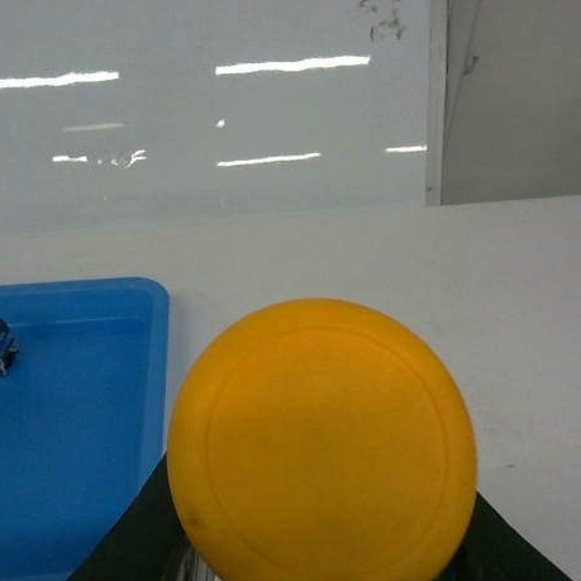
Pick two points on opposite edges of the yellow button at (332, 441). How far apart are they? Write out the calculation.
Actual size ~ 4.0 cm
Edge pixels: (168, 441), (475, 441)
Apparent size = 475 - 168 = 307 px
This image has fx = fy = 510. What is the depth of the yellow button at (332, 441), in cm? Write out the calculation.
Depth = focal length * actual size / apparent size = 510 * 4.0 / 307 = 6.6 cm
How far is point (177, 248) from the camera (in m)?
0.551
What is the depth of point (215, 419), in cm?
6.5
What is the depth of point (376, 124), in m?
0.600
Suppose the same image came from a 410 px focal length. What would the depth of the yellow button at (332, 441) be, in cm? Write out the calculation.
Depth = focal length * actual size / apparent size = 410 * 4.0 / 307 = 5.3 cm
